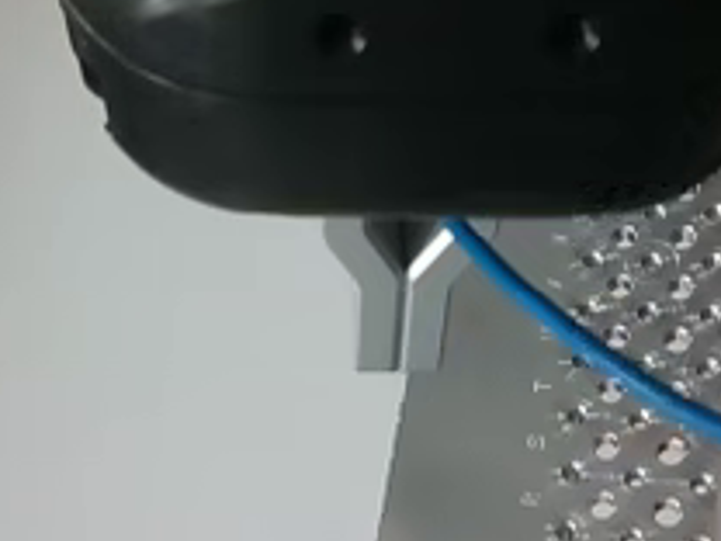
Point x=611, y=317 — depth?
A: 20 centimeters
B: 68 centimeters
C: 37 centimeters
D: 11 centimeters
C
Point x=701, y=275 — depth?
A: 19 centimeters
B: 37 centimeters
C: 73 centimeters
D: 145 centimeters
B
Point x=455, y=452 — depth?
A: 125 centimeters
B: 67 centimeters
C: 20 centimeters
D: 36 centimeters
D
Point x=688, y=241 — depth?
A: 21 centimeters
B: 128 centimeters
C: 70 centimeters
D: 38 centimeters
D
Point x=580, y=476 — depth?
A: 287 centimeters
B: 35 centimeters
C: 70 centimeters
D: 142 centimeters
B
Point x=521, y=345 — depth?
A: 9 centimeters
B: 37 centimeters
C: 19 centimeters
D: 5 centimeters
B
Depth reading at point x=414, y=407?
A: 38 centimeters
B: 25 centimeters
C: 57 centimeters
A
Taking depth into account, what's the distance between point x=701, y=275 and point x=580, y=476?
A: 3 centimeters
B: 15 centimeters
C: 5 centimeters
D: 8 centimeters
D
